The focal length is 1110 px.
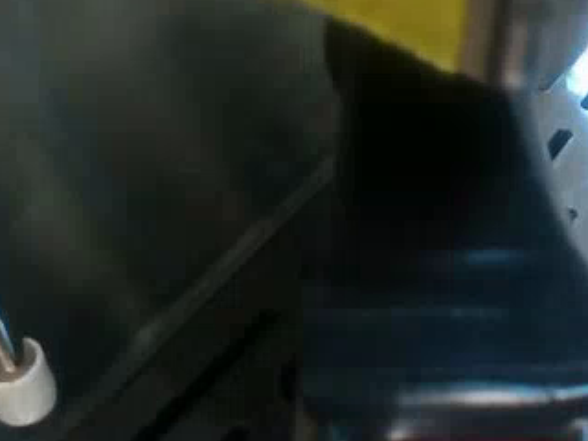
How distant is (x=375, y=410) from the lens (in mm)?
84

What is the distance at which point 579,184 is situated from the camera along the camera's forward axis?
0.331m

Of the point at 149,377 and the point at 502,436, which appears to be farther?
the point at 149,377

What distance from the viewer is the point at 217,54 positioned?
0.866ft

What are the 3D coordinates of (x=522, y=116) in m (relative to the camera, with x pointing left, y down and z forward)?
(-0.021, -0.010, 0.103)

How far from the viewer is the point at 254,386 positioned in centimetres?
27.3

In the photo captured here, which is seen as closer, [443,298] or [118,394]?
[443,298]

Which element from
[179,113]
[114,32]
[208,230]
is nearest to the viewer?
[114,32]

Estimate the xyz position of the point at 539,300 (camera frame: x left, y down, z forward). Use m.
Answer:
(-0.020, 0.006, 0.089)

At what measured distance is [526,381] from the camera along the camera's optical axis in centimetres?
8.4

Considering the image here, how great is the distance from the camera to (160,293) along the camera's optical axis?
0.920 ft

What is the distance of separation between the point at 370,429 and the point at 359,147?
2.9cm

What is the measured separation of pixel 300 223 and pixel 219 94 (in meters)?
0.057

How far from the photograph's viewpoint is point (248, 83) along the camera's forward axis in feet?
0.920

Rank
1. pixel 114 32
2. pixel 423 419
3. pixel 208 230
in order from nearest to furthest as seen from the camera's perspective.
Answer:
1. pixel 423 419
2. pixel 114 32
3. pixel 208 230

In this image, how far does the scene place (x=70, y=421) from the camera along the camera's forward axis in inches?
10.39

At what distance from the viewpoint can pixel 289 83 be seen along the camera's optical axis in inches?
11.70

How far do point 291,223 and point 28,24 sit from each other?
121mm

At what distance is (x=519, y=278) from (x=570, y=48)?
0.022m

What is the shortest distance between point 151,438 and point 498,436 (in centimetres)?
18.8

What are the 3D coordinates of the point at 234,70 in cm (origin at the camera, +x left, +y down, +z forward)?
(1.4, -3.6, 27.3)

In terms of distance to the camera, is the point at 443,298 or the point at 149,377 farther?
the point at 149,377

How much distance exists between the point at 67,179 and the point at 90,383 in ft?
0.191
